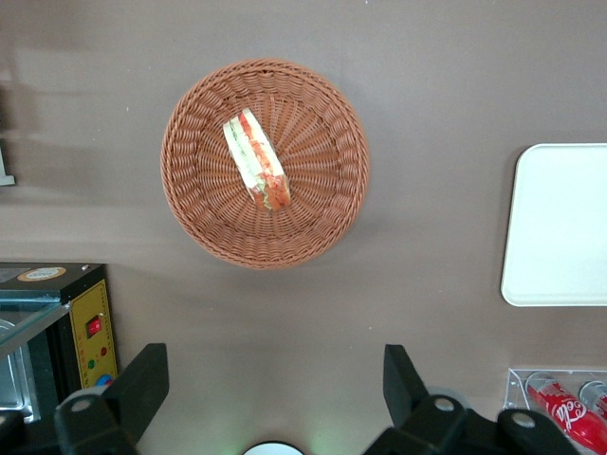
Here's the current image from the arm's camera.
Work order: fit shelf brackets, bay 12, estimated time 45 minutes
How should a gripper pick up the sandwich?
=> Gently, without squeezing it hard.
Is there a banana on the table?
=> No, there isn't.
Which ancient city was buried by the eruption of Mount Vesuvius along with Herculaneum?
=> Pompeii was buried by that eruption in AD 79.
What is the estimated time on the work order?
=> The estimated time is 45 minutes.
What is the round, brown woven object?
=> It is a wicker basket.
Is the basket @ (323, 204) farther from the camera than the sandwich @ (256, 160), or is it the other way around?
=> the basket
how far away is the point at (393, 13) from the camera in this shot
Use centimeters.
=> roughly 52.0 centimeters
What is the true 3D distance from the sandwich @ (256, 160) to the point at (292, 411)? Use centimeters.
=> roughly 47.3 centimeters
